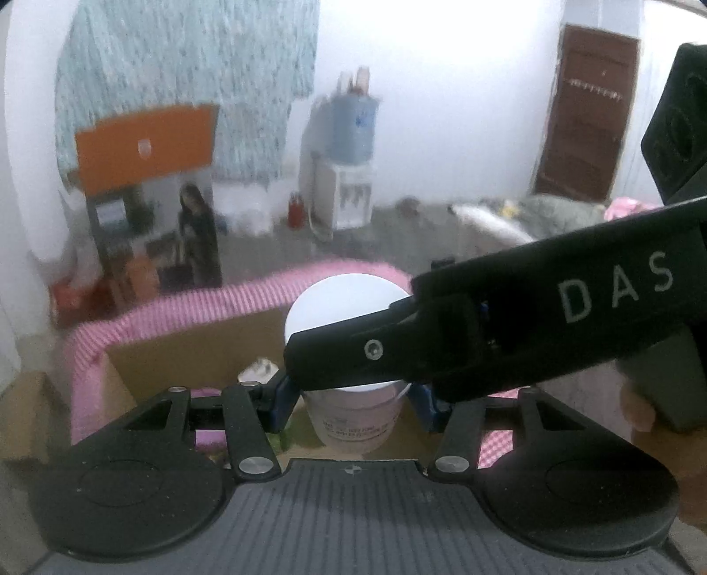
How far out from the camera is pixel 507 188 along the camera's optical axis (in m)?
2.538

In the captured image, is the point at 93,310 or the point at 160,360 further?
the point at 93,310

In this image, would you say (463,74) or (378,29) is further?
(463,74)

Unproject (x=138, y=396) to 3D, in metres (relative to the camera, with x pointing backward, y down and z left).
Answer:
(-0.286, 0.109, 0.230)

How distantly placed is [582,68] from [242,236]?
2.956 metres

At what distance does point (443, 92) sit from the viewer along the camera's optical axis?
5.765 ft

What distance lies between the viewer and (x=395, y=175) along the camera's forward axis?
1.956 meters

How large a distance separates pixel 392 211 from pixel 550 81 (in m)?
1.999

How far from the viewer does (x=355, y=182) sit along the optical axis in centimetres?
162.8

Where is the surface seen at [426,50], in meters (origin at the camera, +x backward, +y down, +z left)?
(-1.538, -1.433, -0.417)

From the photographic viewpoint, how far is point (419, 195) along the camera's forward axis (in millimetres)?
2128

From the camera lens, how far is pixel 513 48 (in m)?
1.750

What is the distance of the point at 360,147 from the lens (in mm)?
1551

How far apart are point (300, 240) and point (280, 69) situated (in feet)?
2.861

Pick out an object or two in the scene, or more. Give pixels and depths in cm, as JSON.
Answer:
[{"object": "pink-labelled jar", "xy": [356, 416], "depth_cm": 11.2}]

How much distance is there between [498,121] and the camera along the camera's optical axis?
2.084 metres

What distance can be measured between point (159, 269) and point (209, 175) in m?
0.352

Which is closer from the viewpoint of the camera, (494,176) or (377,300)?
(377,300)
